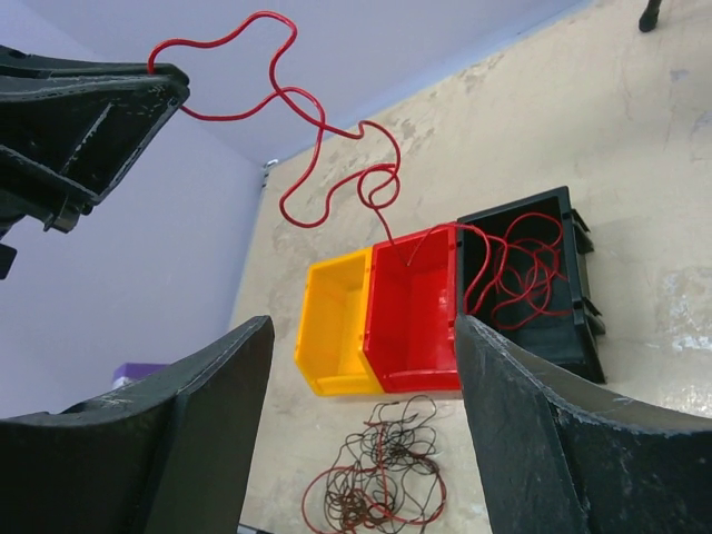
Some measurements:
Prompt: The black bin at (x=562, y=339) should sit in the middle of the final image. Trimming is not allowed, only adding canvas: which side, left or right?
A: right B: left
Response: A

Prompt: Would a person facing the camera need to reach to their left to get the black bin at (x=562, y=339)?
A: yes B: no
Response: A

